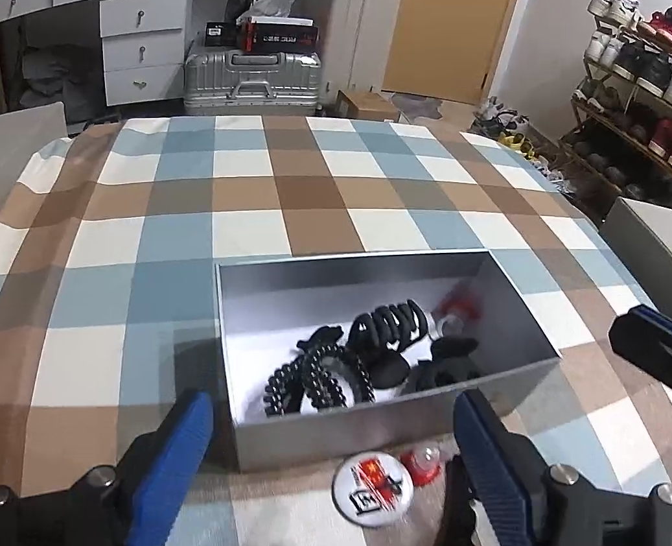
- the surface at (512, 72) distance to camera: 204.8 cm
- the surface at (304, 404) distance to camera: 21.9 cm
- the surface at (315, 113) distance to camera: 153.3 cm
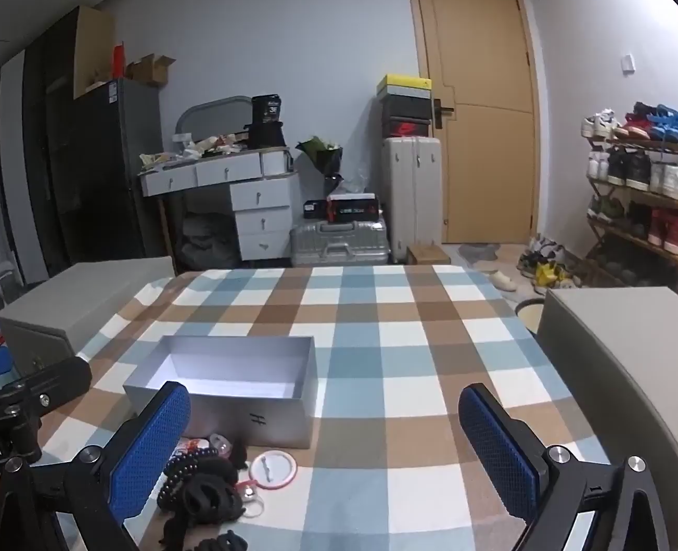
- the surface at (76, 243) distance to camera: 183.6 cm
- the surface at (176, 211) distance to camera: 206.4 cm
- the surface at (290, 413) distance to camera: 24.1 cm
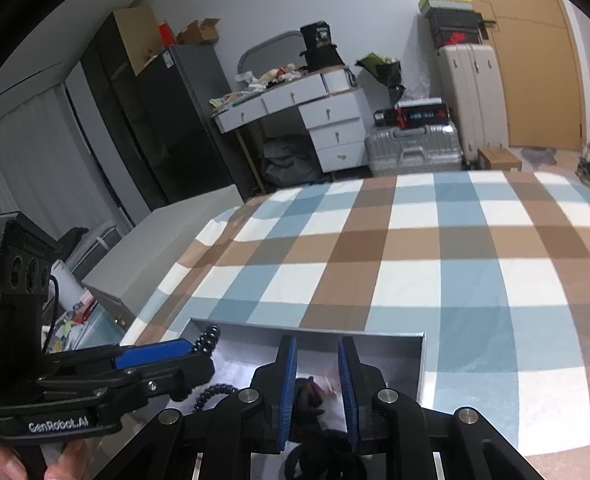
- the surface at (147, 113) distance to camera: 180.9 cm
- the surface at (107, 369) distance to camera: 13.6 cm
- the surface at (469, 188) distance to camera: 33.0 cm
